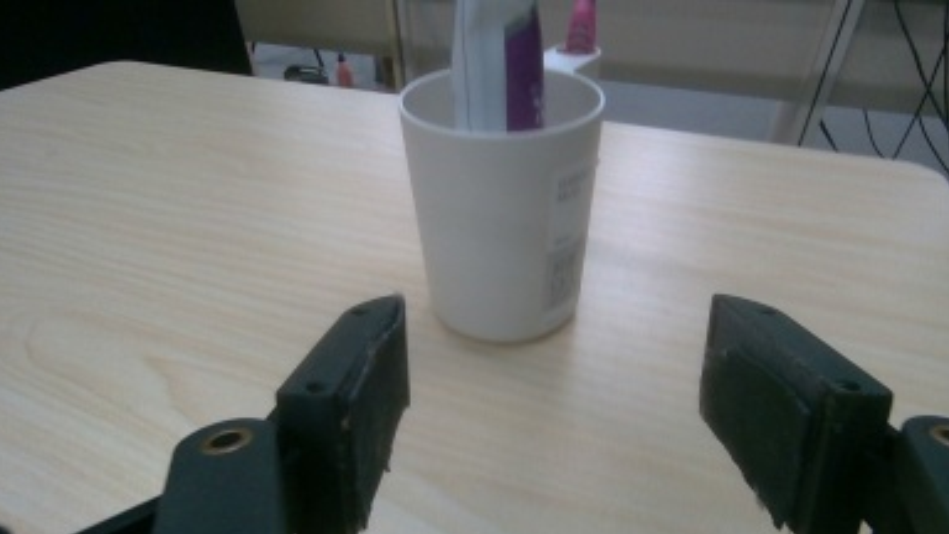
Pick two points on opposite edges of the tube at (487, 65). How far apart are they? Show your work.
Physical size ~ 2.9 cm
Edges: (453, 65), (542, 65)
Size in pixels = 542 - 453 = 89 px
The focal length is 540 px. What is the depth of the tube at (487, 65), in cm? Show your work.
Distance from the camera = focal length * physical size / size in pixels = 540 * 2.9 / 89 = 17.6 cm
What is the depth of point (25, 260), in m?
0.29
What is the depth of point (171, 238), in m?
0.31
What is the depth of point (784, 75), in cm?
137.2
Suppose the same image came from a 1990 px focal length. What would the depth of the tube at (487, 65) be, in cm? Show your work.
Distance from the camera = focal length * physical size / size in pixels = 1990 * 2.9 / 89 = 64.8 cm
